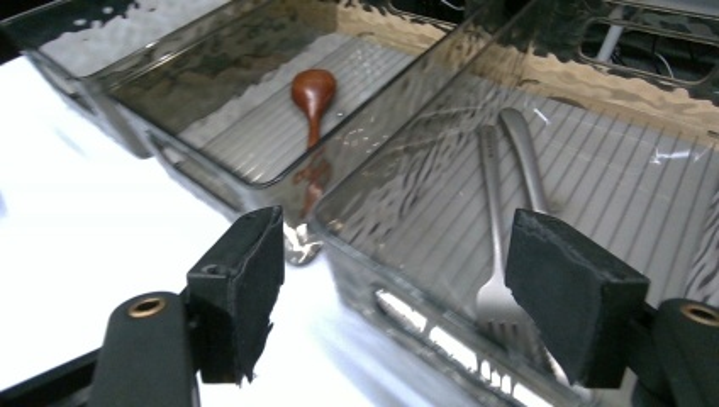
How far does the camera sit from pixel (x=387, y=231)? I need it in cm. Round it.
23 centimetres.
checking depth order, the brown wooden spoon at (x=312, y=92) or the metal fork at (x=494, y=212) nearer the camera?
The metal fork.
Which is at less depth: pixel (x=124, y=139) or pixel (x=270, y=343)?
Pixel (x=270, y=343).
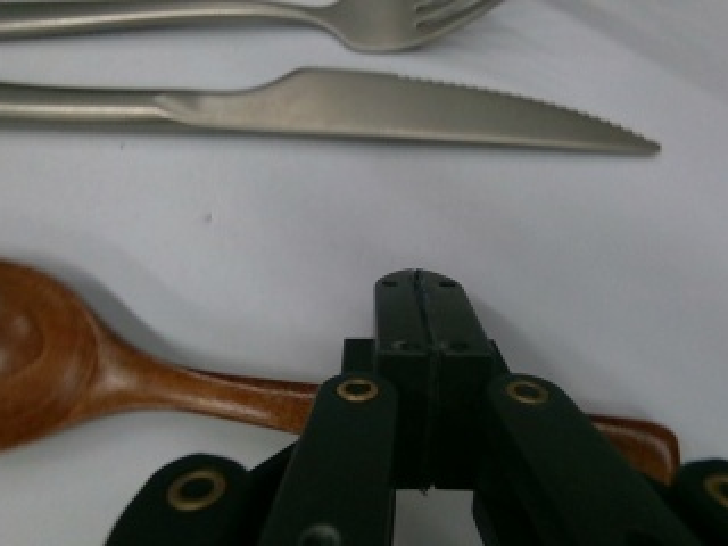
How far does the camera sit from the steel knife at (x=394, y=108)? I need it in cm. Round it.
13 centimetres.
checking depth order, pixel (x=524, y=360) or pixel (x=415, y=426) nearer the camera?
Pixel (x=415, y=426).
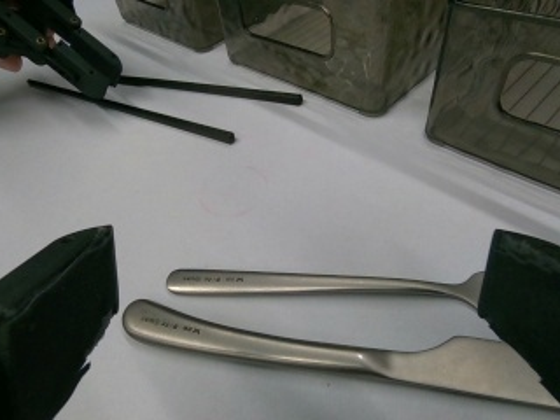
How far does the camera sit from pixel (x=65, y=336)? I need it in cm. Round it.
6 centimetres.
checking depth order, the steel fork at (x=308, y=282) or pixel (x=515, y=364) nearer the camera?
Pixel (x=515, y=364).
